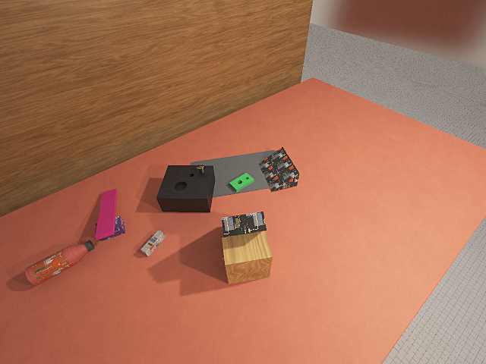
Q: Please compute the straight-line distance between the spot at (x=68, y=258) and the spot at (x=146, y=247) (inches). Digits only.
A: 8.1
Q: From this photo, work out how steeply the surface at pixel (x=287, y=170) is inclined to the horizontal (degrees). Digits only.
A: 33
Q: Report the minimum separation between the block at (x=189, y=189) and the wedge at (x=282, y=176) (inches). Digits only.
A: 7.2
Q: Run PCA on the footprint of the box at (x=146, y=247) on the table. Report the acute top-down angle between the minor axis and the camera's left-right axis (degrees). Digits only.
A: 32
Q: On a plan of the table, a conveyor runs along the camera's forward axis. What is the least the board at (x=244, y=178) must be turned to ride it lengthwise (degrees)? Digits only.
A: 53
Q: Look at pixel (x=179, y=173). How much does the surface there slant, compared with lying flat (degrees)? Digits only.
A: 0
